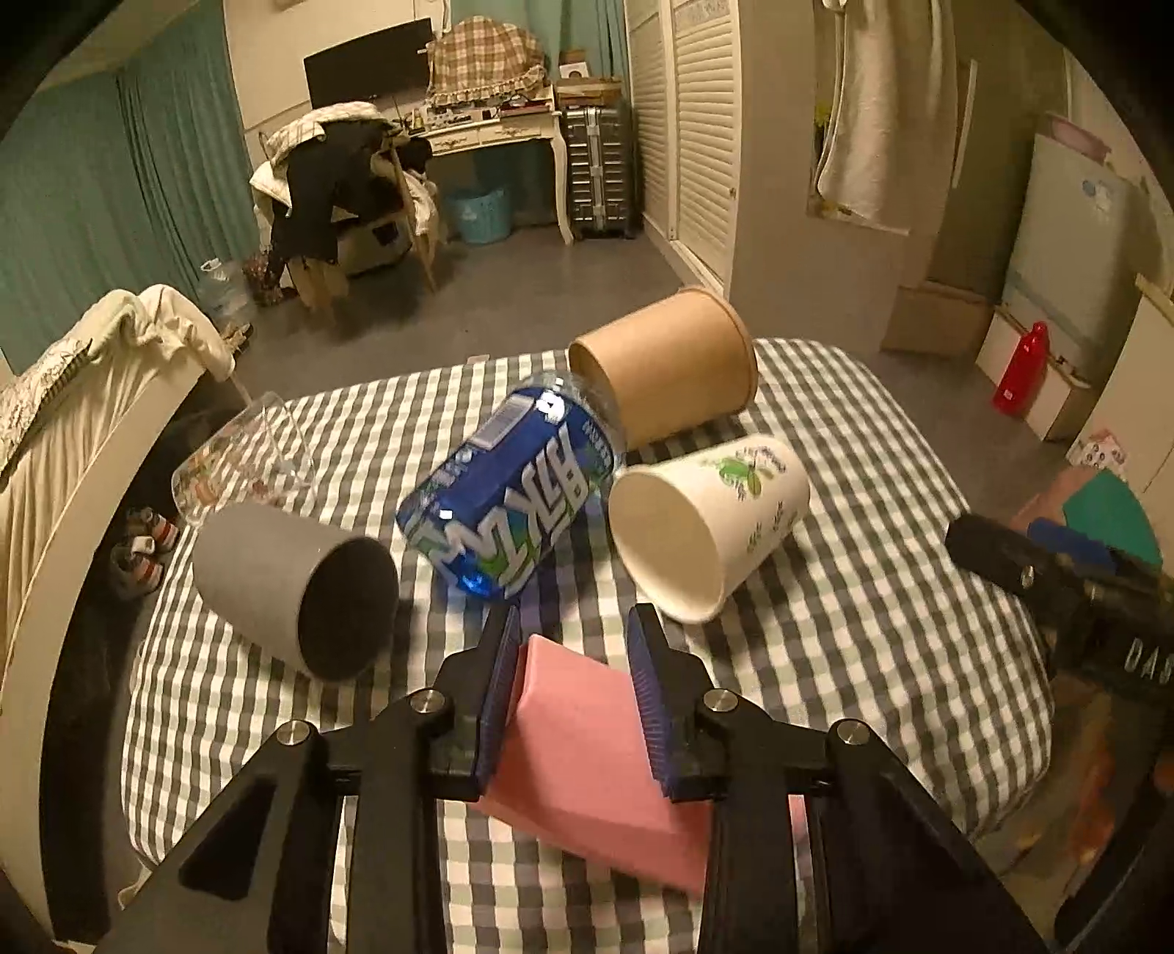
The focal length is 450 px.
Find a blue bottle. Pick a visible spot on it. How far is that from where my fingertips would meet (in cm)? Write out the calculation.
Where the fingertips would meet: at (569, 620), depth ≈ 13.1 cm
Blue bottle: at (491, 511), depth ≈ 17.4 cm
Ahead = object depth - fingertip depth = 17.4 - 13.1 = 4.3 cm
Right of the fingertips ≈ -3.0 cm
Down from the fingertips ≈ -3.1 cm
Total distance = √(ahead² + right² + down²) = √(4.3² + (-3.0)² + (-3.1)²) = 6.1 cm
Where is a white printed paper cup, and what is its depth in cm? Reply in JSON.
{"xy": [695, 525], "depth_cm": 16.3}
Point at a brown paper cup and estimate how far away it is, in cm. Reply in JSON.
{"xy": [679, 362], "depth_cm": 22.9}
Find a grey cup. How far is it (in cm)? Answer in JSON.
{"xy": [299, 597], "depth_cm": 14.6}
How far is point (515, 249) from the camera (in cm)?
197.9
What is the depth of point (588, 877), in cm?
13.0
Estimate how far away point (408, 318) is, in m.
1.579
